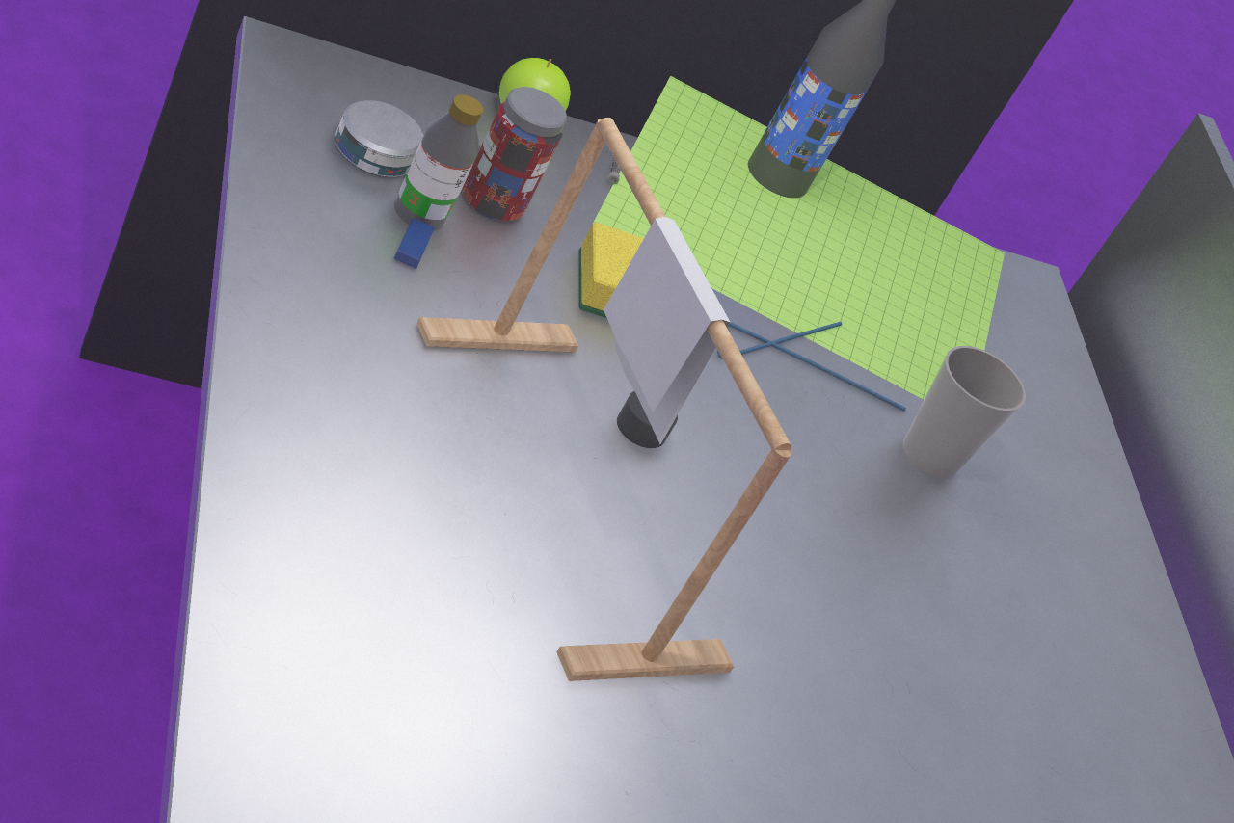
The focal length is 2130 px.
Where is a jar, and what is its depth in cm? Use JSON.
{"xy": [515, 153], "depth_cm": 208.9}
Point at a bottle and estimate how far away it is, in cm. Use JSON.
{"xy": [441, 165], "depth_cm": 203.7}
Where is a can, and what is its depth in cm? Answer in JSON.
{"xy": [378, 138], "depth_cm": 210.6}
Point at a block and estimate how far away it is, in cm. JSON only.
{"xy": [414, 243], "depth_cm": 204.6}
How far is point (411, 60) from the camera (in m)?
2.686
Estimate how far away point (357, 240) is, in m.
2.034
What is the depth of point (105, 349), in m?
2.973
